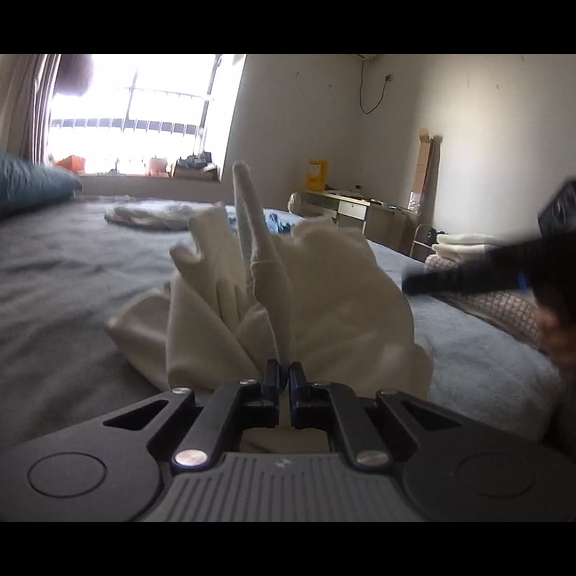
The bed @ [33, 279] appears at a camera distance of 36cm.
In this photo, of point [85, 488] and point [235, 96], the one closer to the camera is point [85, 488].
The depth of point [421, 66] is 193cm.
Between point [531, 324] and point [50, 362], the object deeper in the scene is point [531, 324].
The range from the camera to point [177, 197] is 218cm.
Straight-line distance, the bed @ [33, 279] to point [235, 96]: 233cm.
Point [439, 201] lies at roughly 202cm from the camera.
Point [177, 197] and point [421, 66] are 234cm apart.
